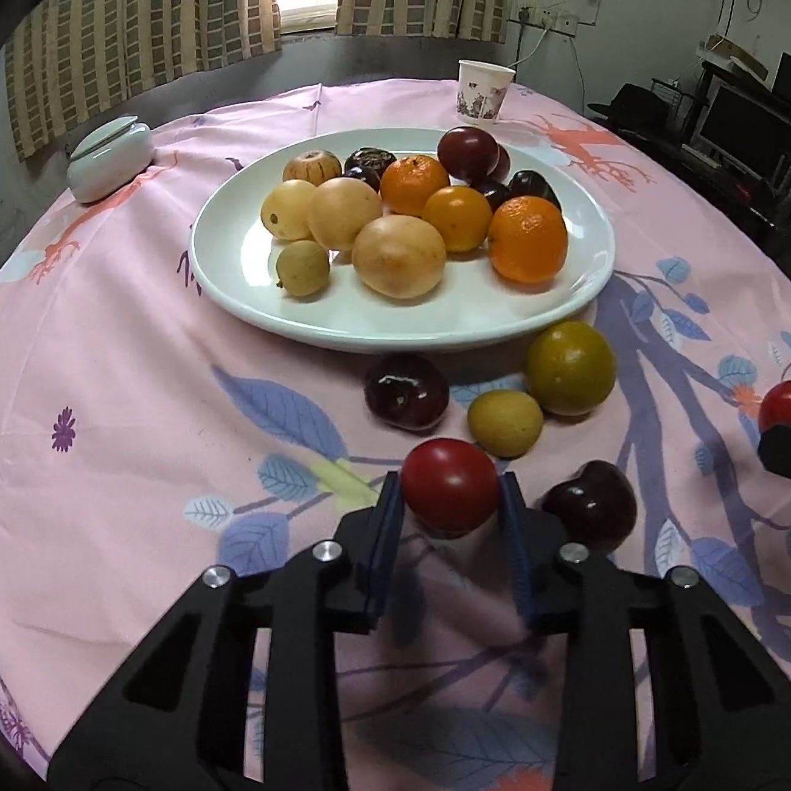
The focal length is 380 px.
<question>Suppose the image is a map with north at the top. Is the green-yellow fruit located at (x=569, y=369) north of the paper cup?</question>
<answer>No.</answer>
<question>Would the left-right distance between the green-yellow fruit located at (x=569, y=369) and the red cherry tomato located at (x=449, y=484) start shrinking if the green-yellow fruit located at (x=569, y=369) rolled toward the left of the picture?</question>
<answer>Yes.</answer>
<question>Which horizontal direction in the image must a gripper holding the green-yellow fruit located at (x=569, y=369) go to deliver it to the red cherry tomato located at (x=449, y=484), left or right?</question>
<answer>Left.</answer>
